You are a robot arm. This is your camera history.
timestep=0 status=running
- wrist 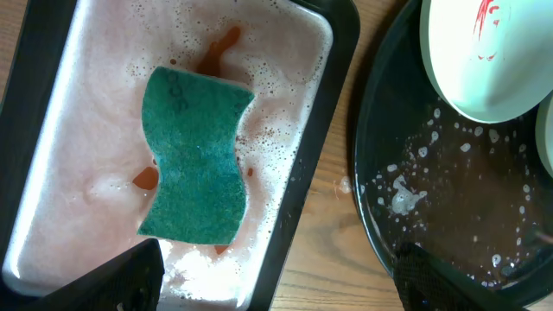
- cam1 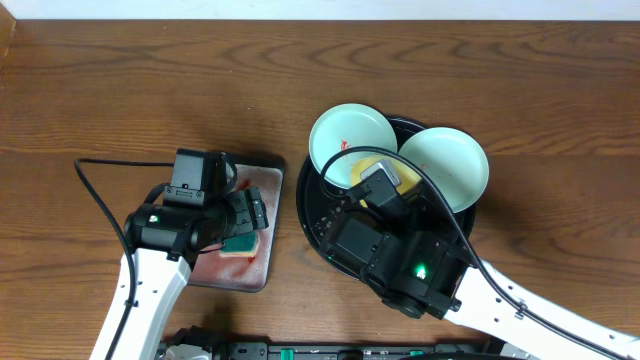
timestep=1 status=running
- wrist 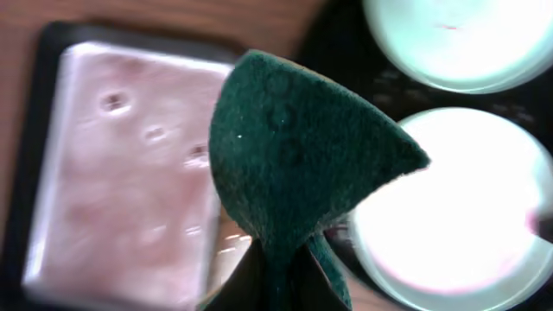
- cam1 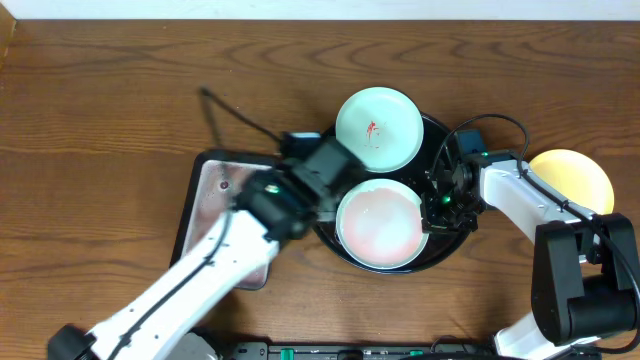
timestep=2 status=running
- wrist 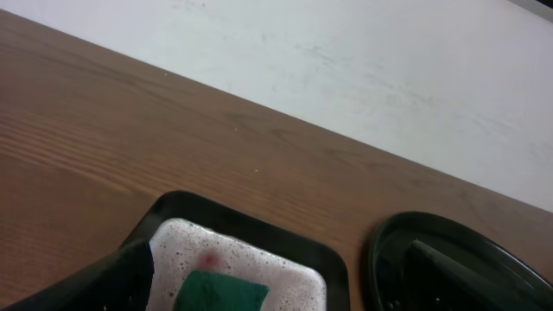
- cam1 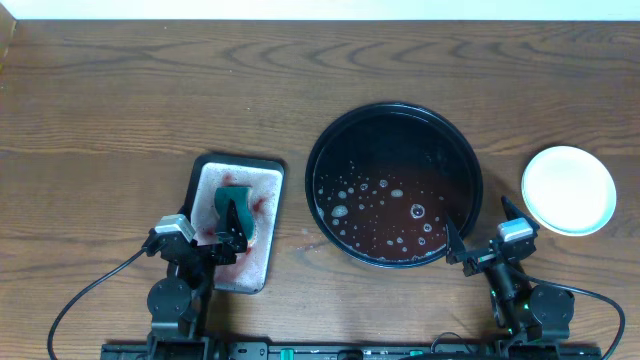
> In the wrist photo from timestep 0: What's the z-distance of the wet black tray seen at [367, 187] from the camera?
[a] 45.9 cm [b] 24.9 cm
[b] 24.9 cm
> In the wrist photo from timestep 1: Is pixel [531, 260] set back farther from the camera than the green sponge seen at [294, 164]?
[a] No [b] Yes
[b] Yes
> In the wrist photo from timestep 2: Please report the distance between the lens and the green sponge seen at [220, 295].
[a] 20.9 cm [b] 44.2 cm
[a] 20.9 cm
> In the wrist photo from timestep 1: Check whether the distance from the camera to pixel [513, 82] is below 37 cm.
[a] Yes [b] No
[a] Yes
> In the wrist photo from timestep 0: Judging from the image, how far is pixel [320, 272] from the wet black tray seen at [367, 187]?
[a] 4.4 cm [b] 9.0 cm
[b] 9.0 cm
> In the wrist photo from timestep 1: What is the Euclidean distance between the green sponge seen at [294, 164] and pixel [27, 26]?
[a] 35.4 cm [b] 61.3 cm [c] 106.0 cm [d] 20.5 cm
[a] 35.4 cm
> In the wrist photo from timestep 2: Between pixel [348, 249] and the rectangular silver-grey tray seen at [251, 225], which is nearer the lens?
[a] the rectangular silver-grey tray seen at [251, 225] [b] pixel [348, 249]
[a] the rectangular silver-grey tray seen at [251, 225]
